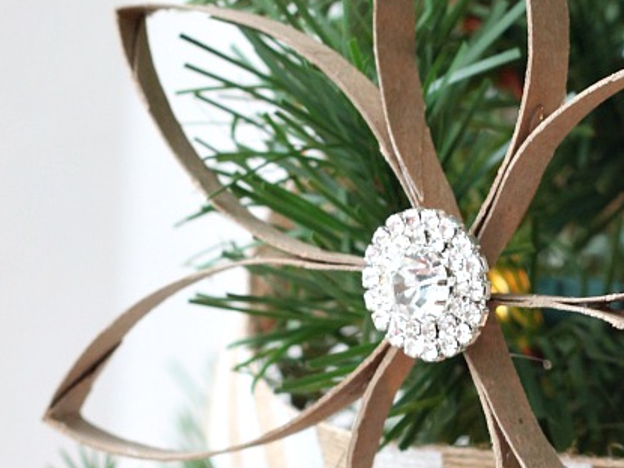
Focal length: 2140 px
What's the minimum gripper opening that fits around the clear rhinestone? Answer in millimetres.
=> about 18 mm
what is distance of the brown cardboard ornament at x=487, y=237 to the camera
Answer in millimetres.
=> about 317 mm
